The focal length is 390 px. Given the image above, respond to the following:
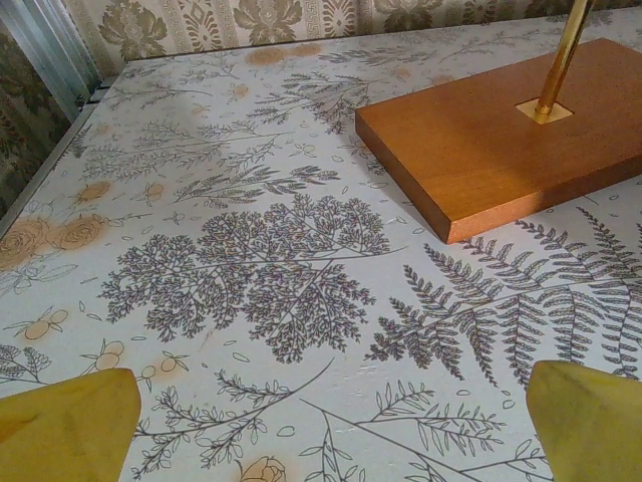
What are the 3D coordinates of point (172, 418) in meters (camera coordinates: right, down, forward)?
(-0.063, 0.073, 0.161)

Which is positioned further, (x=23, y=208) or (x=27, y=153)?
(x=27, y=153)

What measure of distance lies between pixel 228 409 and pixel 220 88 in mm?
283

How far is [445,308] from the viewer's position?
18.2 cm

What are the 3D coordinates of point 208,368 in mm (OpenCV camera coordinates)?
(-52, 56, 174)

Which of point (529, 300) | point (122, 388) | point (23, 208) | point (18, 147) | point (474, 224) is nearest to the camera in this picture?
point (122, 388)

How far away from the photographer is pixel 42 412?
0.232 ft

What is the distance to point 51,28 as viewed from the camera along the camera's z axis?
15.10 inches

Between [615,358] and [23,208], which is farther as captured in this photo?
[23,208]

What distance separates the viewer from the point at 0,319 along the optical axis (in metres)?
0.203

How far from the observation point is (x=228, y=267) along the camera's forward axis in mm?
211

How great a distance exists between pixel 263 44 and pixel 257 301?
329 millimetres

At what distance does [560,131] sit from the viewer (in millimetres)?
233

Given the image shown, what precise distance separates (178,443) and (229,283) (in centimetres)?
7.7

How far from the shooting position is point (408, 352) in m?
0.169

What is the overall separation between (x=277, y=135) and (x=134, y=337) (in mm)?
171

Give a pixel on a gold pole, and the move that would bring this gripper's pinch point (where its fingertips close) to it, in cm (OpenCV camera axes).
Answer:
(562,50), offset (13.2, -14.2, 12.4)

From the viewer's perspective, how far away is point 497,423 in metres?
0.147
